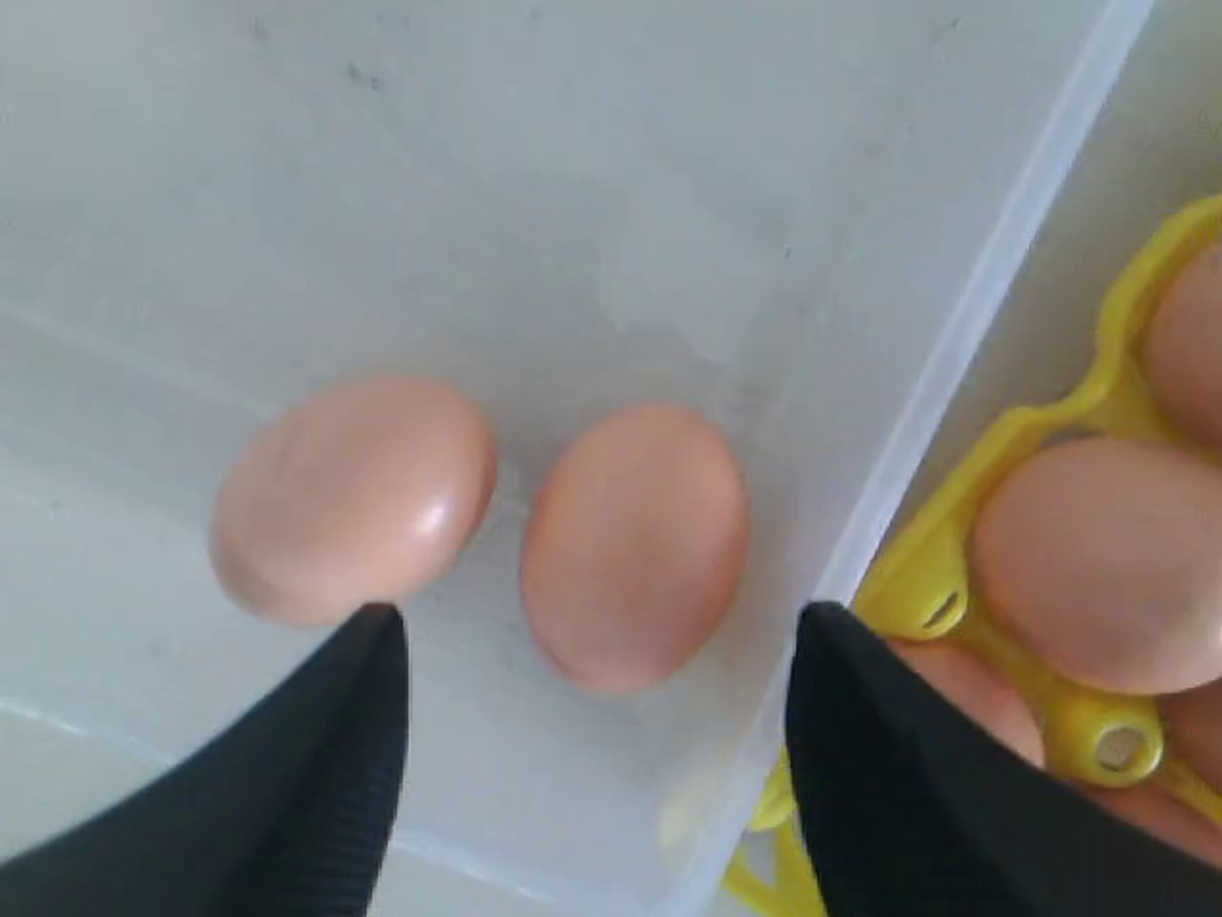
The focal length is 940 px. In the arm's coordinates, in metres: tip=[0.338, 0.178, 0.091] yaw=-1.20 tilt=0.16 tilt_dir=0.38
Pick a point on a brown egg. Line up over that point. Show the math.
Brown egg: at (634, 553)
Where the gripper would land: (600, 551)
Error right in the picture ≈ 0.005 m
Error up in the picture ≈ 0.000 m
Picture right, in the arm's axes = (cos(yaw), sin(yaw)) = (cos(-1.20), sin(-1.20)) = (0.362, -0.932)
Picture up, in the arm's axes = (-sin(yaw), cos(yaw)) = (0.932, 0.362)
Move = error right × picture right + error up × picture up = 0.005 × (0.362, -0.932) + 0.000 × (0.932, 0.362) = (0.002, -0.005) m
New position = tip + move = (0.338, 0.178) + (0.002, -0.005) = (0.340, 0.173) m
Distance to move = √(0.002² + (-0.005)²) = 0.005 m
Lined up to begin with (within 0.02 m)? 0.005 < 0.02, so yes
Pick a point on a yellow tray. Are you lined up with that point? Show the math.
Yellow tray: at (913, 597)
Where the gripper would land: (600, 551)
Error right in the picture ≈ 0.056 m
Error up in the picture ≈ -0.009 m
Picture right, in the arm's axes = (cos(yaw), sin(yaw)) = (cos(-1.20), sin(-1.20)) = (0.362, -0.932)
Picture up, in the arm's axes = (-sin(yaw), cos(yaw)) = (0.932, 0.362)
Move = error right × picture right + error up × picture up = 0.056 × (0.362, -0.932) + (-0.009) × (0.932, 0.362) = (0.012, -0.055) m
New position = tip + move = (0.338, 0.178) + (0.012, -0.055) = (0.350, 0.123) m
Distance to move = √(0.012² + (-0.055)²) = 0.056 m
Lined up (within 0.02 m)? 0.056 ≥ 0.02, so no
